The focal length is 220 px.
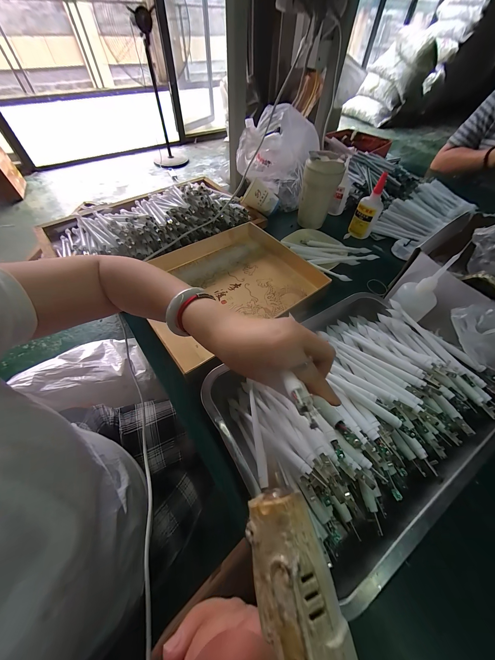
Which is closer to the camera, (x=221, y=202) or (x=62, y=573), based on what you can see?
(x=62, y=573)

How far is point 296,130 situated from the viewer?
553 mm

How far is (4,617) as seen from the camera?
0.150m

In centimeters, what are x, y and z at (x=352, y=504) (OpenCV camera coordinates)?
(11.9, 19.6, 25.1)

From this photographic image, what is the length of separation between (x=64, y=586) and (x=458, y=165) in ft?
4.532

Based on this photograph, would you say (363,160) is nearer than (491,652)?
No

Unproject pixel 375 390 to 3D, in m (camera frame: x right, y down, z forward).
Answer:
(0.165, 0.078, 0.287)

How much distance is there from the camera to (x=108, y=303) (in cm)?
27.7

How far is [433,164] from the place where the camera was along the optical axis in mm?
899

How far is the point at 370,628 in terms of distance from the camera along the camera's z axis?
46.1cm

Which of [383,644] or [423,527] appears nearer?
[423,527]

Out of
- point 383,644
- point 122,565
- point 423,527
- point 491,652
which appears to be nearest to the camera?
point 423,527

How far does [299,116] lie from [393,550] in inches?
30.17

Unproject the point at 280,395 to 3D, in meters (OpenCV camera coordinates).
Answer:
(0.044, 0.089, 0.302)

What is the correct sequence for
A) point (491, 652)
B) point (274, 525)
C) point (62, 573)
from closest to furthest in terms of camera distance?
1. point (274, 525)
2. point (62, 573)
3. point (491, 652)

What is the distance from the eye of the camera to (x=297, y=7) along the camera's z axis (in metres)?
0.440

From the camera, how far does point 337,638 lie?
8.4 centimetres

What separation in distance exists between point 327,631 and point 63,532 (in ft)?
0.789

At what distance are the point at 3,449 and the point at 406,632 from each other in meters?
0.761

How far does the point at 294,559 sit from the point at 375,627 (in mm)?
680

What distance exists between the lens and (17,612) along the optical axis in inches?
6.13

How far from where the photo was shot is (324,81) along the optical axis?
613mm

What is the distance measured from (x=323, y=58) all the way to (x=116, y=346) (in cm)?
118.8
